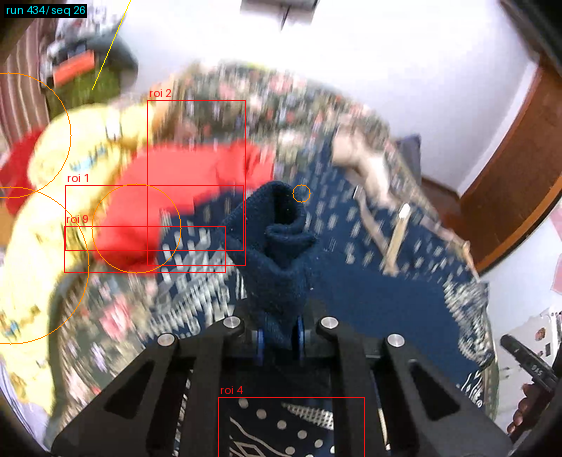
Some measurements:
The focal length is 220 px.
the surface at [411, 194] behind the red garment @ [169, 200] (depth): 20.8 centimeters
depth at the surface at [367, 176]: 26.9 centimeters
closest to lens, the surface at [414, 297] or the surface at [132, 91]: The surface at [414, 297]
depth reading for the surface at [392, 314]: 20.2 centimeters
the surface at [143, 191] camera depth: 25.2 centimeters
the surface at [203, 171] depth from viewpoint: 30.5 centimeters
